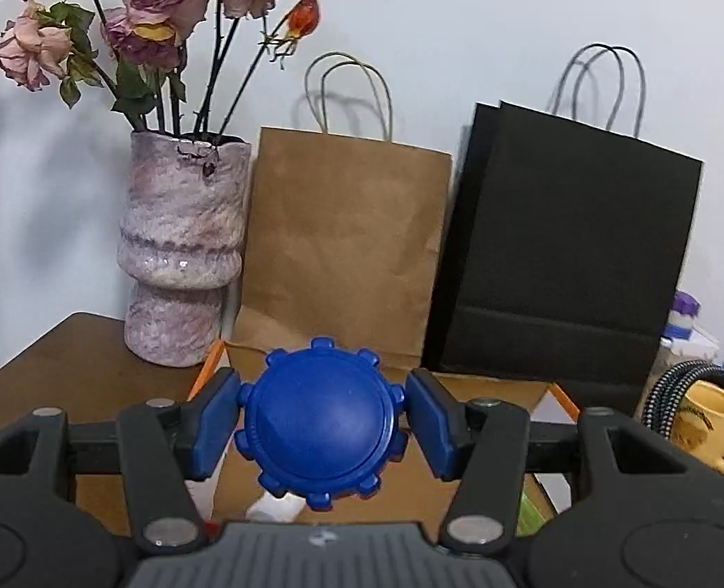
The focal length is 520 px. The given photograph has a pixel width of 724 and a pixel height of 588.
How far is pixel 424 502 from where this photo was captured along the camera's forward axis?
0.403 meters

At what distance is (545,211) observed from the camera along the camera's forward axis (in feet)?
1.586

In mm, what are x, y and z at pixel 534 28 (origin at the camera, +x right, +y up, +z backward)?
(207, 303, -525)

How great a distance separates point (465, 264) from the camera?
49.7 cm

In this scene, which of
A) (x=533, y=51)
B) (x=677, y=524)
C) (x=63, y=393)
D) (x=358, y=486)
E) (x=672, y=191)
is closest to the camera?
(x=677, y=524)

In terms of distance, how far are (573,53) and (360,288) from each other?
375mm

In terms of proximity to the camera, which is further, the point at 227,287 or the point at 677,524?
the point at 227,287

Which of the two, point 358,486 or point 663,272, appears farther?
point 663,272

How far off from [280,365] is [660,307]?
0.506m

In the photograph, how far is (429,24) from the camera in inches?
20.66

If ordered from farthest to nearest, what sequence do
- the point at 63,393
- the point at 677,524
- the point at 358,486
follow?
the point at 63,393
the point at 358,486
the point at 677,524

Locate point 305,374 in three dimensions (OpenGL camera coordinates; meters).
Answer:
(-0.016, -0.022, -0.143)

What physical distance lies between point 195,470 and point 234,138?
490 millimetres

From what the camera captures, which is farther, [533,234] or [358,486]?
[533,234]

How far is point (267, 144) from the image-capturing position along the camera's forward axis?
53.1 cm

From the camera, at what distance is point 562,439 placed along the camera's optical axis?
10.2 cm

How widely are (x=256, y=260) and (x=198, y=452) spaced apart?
467mm

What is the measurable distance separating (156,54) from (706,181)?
0.675m

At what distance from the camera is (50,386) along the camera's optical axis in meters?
0.430

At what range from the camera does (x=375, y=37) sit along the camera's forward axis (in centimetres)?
53.0

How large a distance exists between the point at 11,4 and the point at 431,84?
0.570 meters

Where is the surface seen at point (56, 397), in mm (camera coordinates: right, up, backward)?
(-280, -102, -416)

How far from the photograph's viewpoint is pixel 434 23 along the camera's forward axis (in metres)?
0.525
